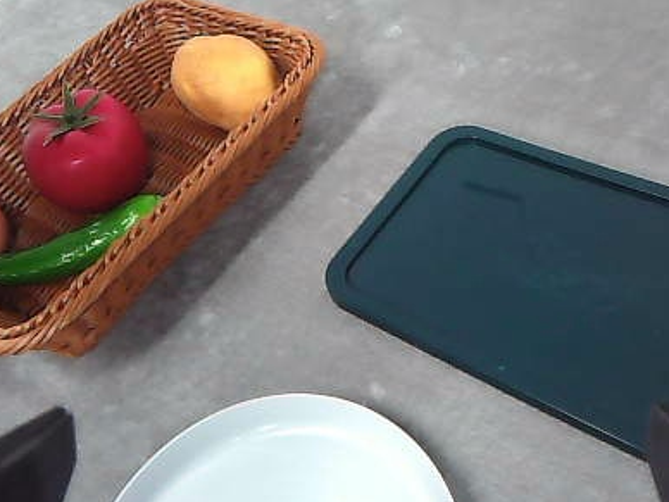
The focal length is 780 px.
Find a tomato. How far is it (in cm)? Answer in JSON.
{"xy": [83, 144], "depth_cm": 50.6}
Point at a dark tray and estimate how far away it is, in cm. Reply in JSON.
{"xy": [600, 294], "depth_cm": 42.8}
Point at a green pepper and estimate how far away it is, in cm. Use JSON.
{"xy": [68, 254], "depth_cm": 48.9}
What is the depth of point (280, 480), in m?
0.397
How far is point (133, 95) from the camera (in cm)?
61.2
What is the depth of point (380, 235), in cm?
48.8
